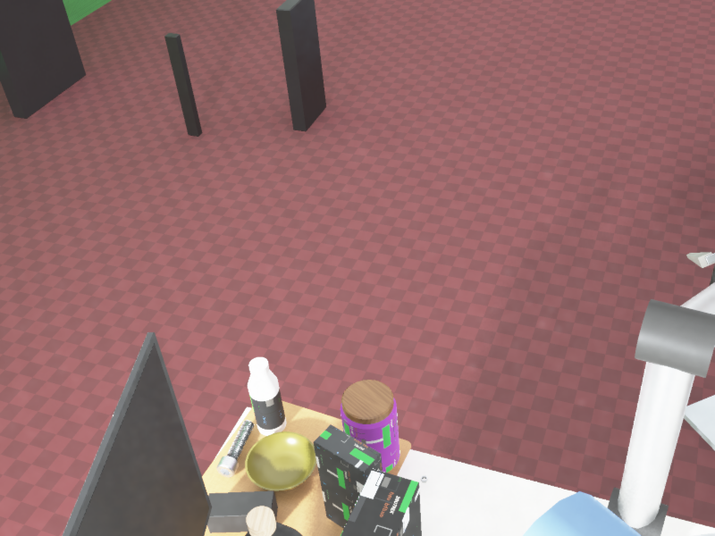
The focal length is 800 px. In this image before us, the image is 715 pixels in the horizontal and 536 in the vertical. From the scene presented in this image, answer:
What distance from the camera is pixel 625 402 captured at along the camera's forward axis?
7.259 ft

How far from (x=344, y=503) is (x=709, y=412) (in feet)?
4.55

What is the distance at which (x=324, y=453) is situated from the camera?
3.575 feet

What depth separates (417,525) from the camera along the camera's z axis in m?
1.03

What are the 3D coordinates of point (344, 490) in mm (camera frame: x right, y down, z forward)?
(-18, 309, 1115)

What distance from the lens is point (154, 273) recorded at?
111.09 inches

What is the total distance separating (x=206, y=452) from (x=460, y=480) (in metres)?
1.12

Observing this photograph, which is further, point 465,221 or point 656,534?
point 465,221

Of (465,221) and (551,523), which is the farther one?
(465,221)

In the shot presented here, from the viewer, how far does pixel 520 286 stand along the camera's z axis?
2.62 meters

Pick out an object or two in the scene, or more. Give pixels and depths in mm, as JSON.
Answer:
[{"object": "bolt", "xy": [232, 456], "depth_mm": 1279}, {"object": "jar", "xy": [373, 419], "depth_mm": 1171}, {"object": "bottle", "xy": [265, 397], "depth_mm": 1277}, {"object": "bowl", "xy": [281, 461], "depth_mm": 1288}]

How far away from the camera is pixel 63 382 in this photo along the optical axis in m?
2.44

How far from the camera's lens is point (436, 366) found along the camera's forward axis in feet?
7.78

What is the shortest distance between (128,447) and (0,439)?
168.8cm

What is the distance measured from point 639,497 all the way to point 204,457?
4.764 feet

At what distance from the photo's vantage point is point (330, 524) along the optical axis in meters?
1.20

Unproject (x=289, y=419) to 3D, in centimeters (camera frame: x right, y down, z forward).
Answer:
(-11.6, 25.6, 136.0)
